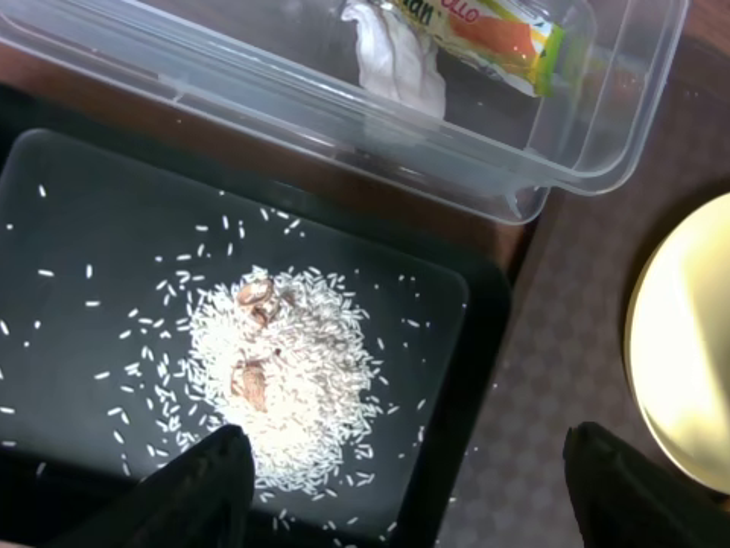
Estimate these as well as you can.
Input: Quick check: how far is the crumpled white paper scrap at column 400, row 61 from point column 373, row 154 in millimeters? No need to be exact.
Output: 50 mm
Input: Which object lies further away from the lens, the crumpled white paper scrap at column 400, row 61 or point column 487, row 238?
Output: point column 487, row 238
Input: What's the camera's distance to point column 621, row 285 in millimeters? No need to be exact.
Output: 286 mm
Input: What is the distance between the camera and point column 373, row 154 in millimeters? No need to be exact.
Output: 270 mm
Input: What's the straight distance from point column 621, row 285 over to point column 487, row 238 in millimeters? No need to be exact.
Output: 89 mm
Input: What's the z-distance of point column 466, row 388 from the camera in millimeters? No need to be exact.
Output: 263 mm
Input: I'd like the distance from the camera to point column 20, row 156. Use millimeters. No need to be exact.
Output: 259 mm
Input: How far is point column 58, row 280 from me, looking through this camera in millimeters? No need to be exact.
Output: 261 mm
